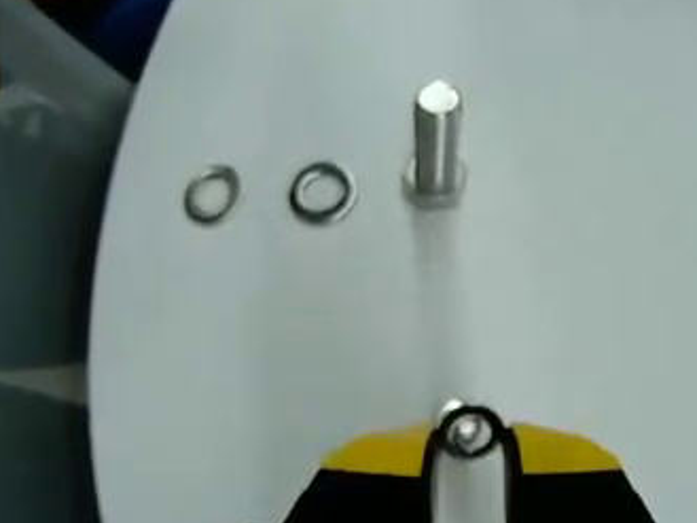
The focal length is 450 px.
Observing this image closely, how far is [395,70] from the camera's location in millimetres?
258

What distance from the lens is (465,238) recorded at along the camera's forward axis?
0.691 feet

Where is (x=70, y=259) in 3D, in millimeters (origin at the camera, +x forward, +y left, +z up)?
(265, 193, -2)

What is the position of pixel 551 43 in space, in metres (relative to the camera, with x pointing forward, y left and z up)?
(0.252, -0.130, 0.147)

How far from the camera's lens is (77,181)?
0.902ft

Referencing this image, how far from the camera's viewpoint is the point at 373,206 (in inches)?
8.86

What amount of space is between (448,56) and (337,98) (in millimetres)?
76

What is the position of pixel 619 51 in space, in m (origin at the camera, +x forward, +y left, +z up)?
(0.243, -0.181, 0.146)

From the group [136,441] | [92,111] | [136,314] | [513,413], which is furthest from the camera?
[92,111]

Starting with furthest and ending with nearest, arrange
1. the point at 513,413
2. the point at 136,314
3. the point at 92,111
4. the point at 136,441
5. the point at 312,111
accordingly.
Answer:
the point at 92,111
the point at 312,111
the point at 136,314
the point at 136,441
the point at 513,413

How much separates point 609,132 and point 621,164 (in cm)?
2.3

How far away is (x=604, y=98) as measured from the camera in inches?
9.04

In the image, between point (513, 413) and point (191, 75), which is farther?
point (191, 75)

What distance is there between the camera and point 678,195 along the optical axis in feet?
0.651

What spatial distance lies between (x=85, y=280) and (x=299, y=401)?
185 millimetres

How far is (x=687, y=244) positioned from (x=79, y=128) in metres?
0.398

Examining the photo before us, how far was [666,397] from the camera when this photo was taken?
0.164 m

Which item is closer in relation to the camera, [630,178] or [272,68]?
[630,178]

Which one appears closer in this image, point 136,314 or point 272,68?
point 136,314

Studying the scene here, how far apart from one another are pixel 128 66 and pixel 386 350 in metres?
0.619

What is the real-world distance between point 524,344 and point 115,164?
269 mm

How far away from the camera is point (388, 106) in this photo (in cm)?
24.8

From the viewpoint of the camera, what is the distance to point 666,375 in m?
0.168
